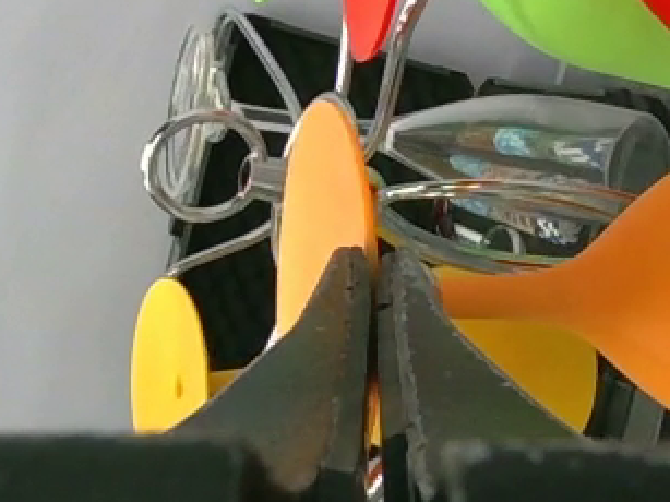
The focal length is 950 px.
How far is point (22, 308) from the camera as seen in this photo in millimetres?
757

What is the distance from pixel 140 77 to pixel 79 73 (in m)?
0.045

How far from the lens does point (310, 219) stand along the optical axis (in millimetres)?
176

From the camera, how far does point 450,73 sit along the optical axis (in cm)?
75.9

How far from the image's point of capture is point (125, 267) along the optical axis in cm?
77.0

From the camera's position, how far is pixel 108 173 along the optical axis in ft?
2.439

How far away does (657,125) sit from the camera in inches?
23.30

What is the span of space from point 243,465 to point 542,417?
47 mm

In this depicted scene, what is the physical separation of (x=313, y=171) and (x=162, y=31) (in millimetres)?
582

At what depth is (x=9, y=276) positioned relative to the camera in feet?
2.449

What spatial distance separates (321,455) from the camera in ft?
0.245

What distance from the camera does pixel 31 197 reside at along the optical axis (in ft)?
2.402

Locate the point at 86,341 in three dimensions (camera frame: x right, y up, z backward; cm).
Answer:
(-19.8, -7.1, -78.0)

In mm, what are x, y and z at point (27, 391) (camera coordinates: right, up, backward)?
(-243, -110, -778)

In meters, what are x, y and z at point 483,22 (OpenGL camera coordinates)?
(0.127, 0.194, -0.783)
